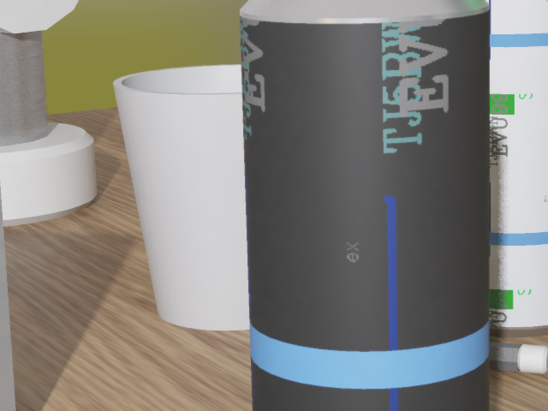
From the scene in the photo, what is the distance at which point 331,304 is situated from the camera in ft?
1.025

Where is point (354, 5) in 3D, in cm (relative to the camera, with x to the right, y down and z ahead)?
(1.6, -3.9, 30.0)

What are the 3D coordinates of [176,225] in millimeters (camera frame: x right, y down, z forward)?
(-34, 7, 533)

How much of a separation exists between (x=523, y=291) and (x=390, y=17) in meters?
0.235

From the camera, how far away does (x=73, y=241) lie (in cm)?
68.2

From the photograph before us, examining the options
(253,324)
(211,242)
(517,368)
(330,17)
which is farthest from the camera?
(211,242)

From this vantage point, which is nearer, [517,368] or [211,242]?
[517,368]

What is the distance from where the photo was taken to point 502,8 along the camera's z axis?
19.55 inches

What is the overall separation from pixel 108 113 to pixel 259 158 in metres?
0.742

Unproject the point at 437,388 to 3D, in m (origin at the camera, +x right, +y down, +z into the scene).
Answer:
(0.034, 0.038, 0.318)

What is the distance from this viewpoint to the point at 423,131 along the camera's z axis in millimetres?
305

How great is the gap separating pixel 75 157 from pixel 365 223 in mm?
439

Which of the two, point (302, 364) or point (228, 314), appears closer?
point (302, 364)

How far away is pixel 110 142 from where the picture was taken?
0.934 metres

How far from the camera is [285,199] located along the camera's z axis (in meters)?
0.313

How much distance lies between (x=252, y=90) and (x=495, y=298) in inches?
8.80

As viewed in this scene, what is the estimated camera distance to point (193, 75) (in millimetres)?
585

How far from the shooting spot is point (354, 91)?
0.302 metres

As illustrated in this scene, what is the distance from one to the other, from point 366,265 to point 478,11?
5.7 centimetres

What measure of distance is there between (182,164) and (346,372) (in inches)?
8.60

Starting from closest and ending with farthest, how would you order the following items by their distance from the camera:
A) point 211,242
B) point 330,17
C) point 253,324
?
point 330,17
point 253,324
point 211,242

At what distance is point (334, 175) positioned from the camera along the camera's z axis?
1.005 feet

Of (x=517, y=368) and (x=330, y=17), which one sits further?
(x=517, y=368)
